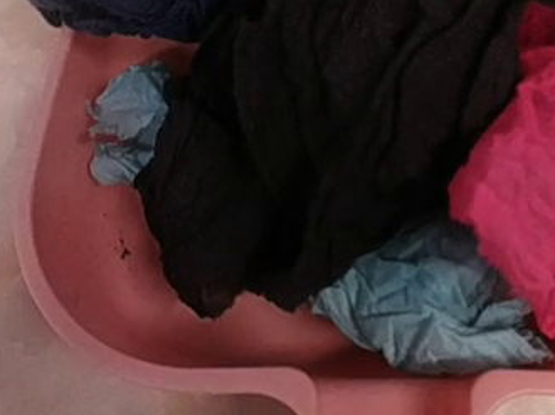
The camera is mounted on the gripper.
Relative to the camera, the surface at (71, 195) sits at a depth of 116 mm.
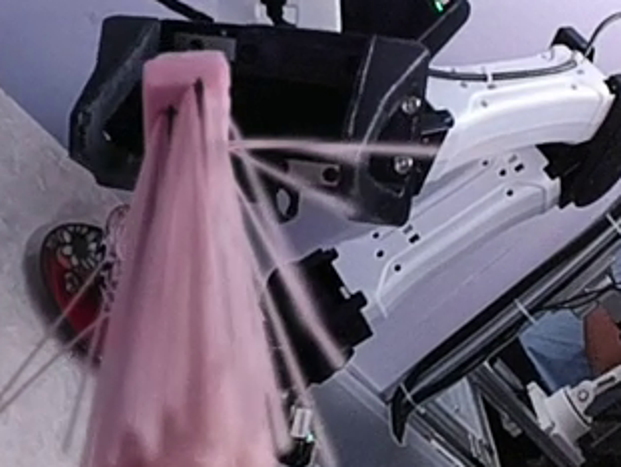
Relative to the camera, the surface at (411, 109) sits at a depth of 240 mm.
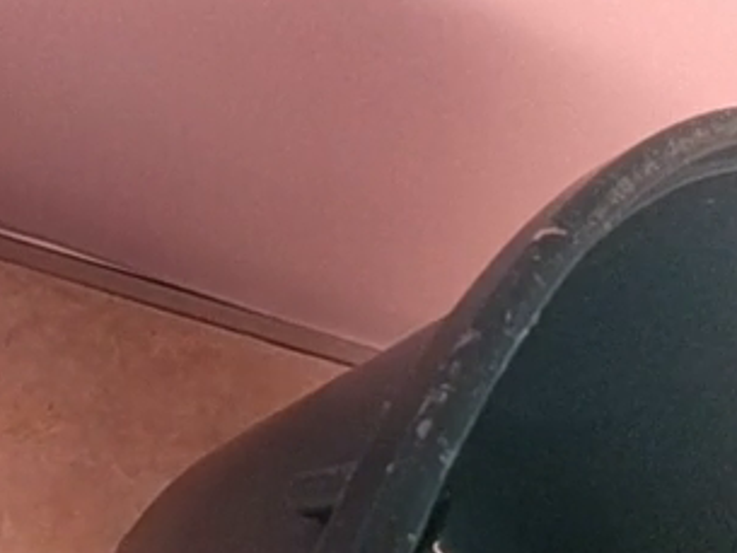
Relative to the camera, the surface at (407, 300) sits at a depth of 599 mm.
